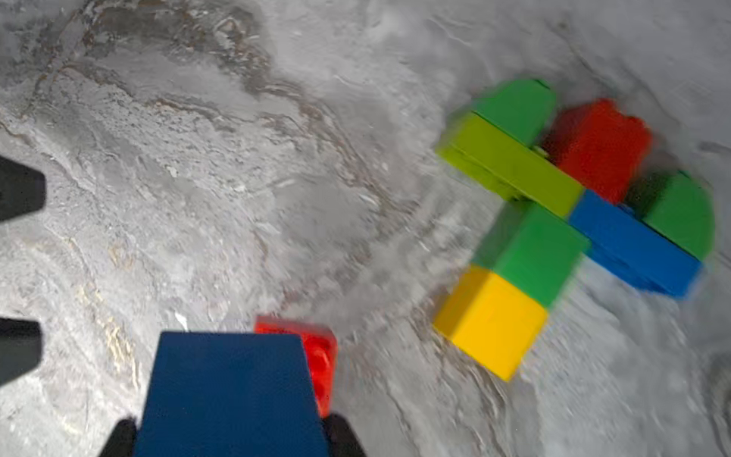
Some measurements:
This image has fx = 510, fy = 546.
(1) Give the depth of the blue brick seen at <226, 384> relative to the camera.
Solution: 3.9 in
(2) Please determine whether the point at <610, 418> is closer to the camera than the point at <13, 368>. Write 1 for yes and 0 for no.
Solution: 0
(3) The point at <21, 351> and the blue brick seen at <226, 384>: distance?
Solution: 2.7 in
